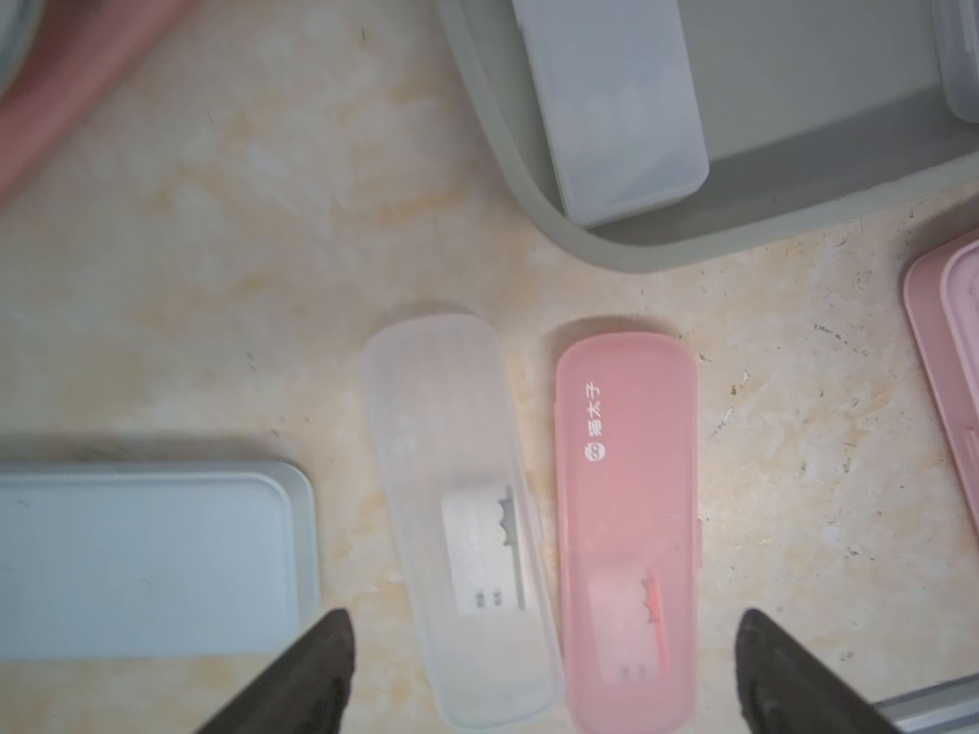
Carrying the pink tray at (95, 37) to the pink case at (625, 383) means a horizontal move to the right in the frame.
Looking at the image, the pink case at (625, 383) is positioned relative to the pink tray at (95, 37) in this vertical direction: down.
